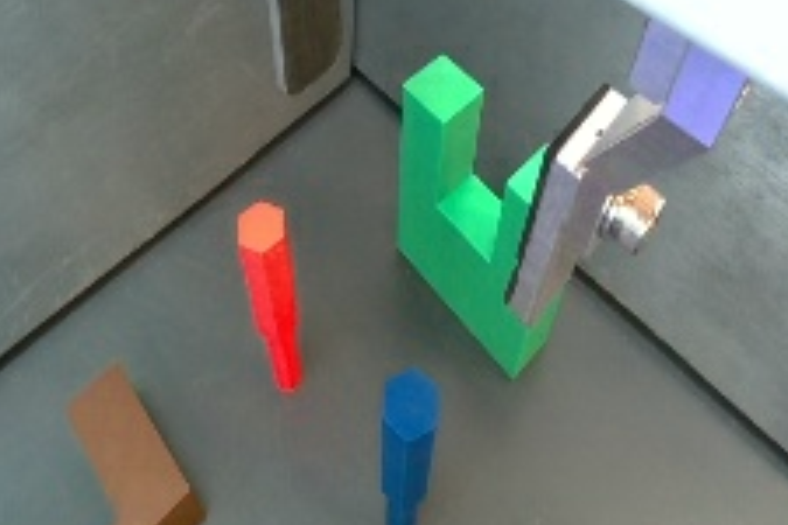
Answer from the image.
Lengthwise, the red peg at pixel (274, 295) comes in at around 9.8 cm.
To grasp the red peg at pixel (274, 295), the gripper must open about 2.1 cm.
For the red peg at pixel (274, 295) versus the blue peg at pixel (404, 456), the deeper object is the red peg.
